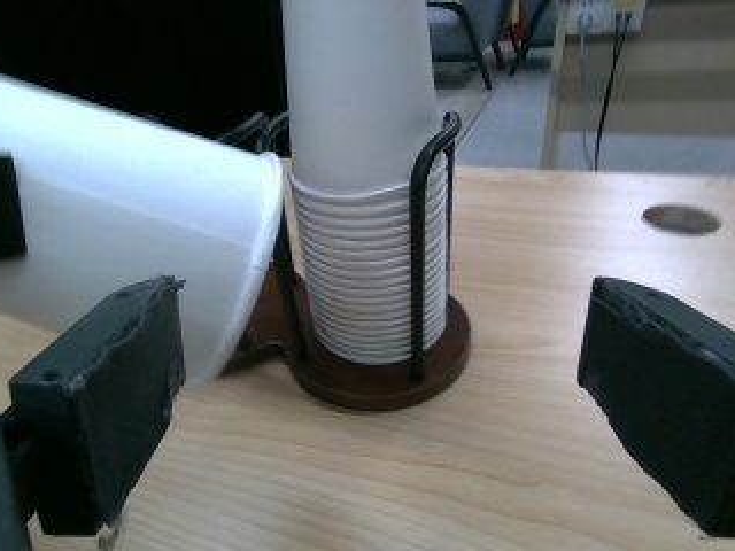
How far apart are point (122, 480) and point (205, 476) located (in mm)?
178

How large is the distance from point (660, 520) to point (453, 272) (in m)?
0.189

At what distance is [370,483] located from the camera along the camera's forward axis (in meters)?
0.219

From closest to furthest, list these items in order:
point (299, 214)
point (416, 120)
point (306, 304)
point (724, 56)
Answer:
1. point (416, 120)
2. point (299, 214)
3. point (306, 304)
4. point (724, 56)

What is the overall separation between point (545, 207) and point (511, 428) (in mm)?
234

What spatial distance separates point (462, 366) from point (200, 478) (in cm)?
14.1

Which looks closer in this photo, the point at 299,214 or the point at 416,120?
the point at 416,120

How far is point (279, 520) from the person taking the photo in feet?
0.681

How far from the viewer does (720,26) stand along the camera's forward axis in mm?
1220

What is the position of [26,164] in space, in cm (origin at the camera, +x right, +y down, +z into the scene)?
(-8.2, -2.7, 11.4)

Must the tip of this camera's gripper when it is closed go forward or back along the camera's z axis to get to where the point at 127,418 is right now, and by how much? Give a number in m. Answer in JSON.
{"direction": "back", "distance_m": 0.044}

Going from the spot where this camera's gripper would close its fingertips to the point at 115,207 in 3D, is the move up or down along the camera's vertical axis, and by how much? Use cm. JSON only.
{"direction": "up", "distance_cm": 2.3}

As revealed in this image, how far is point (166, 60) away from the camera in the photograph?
48.89 inches

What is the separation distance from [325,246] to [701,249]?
0.273m

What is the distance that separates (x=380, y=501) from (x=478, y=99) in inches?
119.47

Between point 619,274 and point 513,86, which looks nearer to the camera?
point 619,274

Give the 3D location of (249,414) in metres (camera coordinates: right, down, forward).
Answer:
(-0.062, 0.073, 0.258)

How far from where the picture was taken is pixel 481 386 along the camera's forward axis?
26.1 cm

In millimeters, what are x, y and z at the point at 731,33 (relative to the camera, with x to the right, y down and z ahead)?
(858, -573, 1220)

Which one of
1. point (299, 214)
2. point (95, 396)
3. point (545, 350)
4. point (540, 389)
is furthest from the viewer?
point (545, 350)

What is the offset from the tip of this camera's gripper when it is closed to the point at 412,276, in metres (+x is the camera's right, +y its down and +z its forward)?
(0.017, -0.006, 0.110)

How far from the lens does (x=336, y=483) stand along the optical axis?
0.723 ft

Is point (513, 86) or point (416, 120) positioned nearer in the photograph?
point (416, 120)

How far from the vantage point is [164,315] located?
8.0 centimetres

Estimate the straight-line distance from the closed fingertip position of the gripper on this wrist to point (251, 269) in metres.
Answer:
0.037

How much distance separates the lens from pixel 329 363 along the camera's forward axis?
0.267 m

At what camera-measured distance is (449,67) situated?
367.6cm
